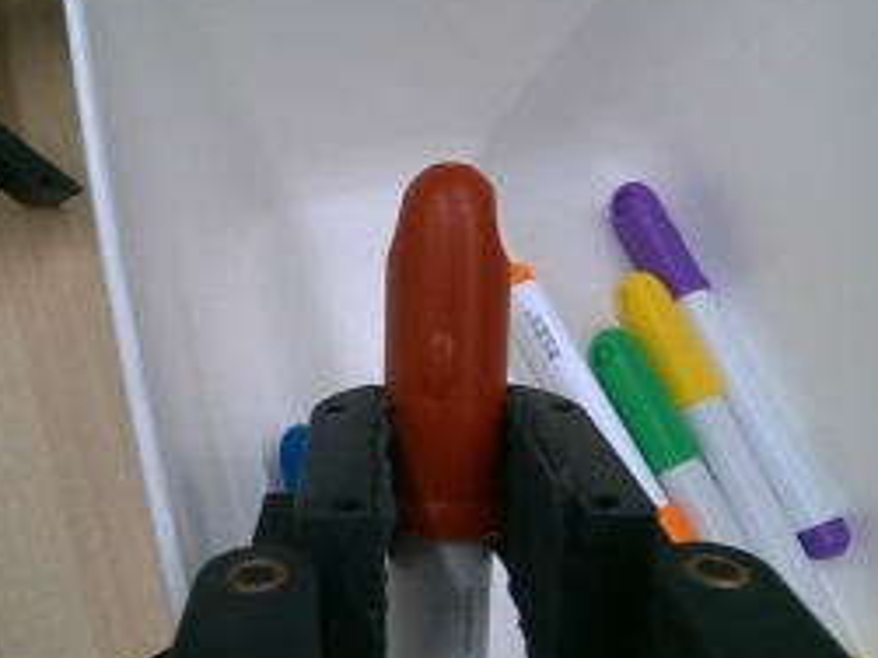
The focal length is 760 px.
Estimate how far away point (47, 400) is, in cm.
23.1
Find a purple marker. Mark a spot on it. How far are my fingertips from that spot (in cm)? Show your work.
Where the fingertips would meet: pixel (440, 440), depth ≈ 11.2 cm
Purple marker: pixel (652, 239), depth ≈ 24.5 cm
Forward = object depth − fingertip depth = 24.5 − 11.2 = 13.3 cm
Right of the fingertips ≈ 7.9 cm
Down from the fingertips ≈ -5.7 cm
Total distance = √(forward² + right² + down²) = √(13.3² + 7.9² + (-5.7)²) = 16.5 cm
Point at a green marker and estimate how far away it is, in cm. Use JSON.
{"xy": [655, 425], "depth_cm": 22.1}
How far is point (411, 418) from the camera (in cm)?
9.8
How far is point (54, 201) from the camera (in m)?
0.242
